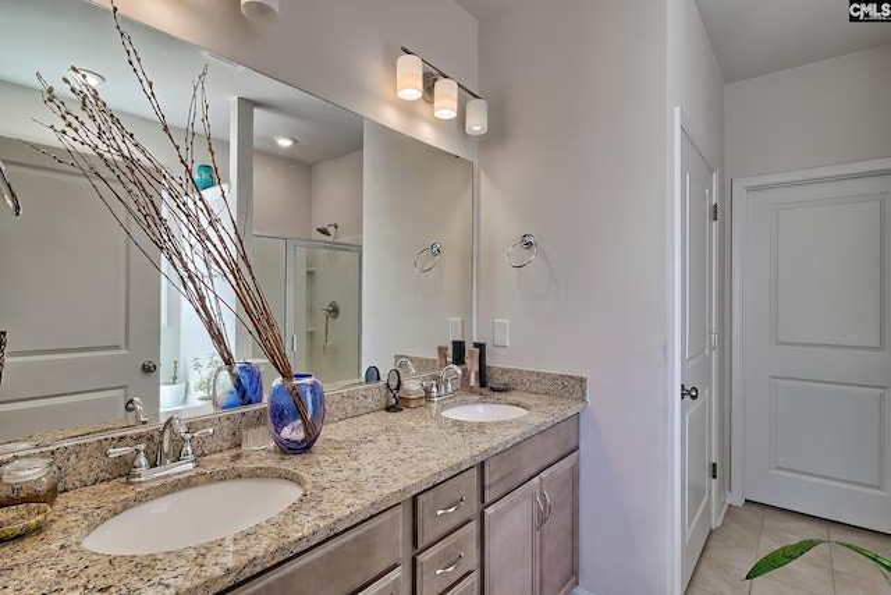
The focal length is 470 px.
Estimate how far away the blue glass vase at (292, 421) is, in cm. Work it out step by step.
Endpoints: (297, 373), (297, 453)
Physical size ≈ 21.5 cm
Size in the image = 453 - 373 = 80 px
Depth = focal length · physical size / size in the image = 470 · 21.5 / 80 = 126.3 cm
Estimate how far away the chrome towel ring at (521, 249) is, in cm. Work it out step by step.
Endpoints: (507, 264), (536, 239)
Physical size ≈ 16.9 cm
Size in the image = √((536 - 507)² + (264 - 239)²) = 38 px
Depth = focal length · physical size / size in the image = 470 · 16.9 / 38 = 209.0 cm
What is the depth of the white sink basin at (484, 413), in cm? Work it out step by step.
Endpoints: (440, 412), (528, 412)
Physical size ≈ 35.8 cm
Size in the image = 528 - 440 = 88 px
Depth = focal length · physical size / size in the image = 470 · 35.8 / 88 = 191.2 cm
